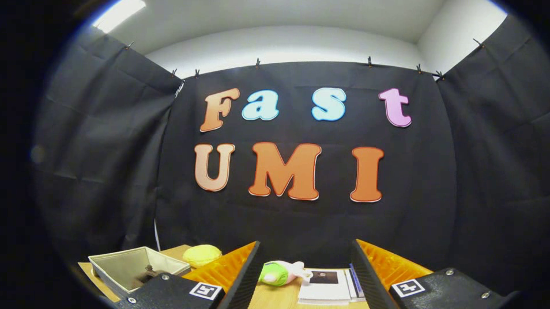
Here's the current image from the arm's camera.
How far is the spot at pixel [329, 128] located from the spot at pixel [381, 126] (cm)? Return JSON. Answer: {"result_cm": 29.4}
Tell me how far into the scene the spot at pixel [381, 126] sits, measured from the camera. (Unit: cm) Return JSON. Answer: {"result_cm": 89.7}
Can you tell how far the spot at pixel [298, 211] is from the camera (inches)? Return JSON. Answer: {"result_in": 35.2}
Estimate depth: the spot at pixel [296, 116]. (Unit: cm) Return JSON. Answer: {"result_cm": 106.7}
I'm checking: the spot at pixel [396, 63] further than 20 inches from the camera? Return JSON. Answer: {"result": true}
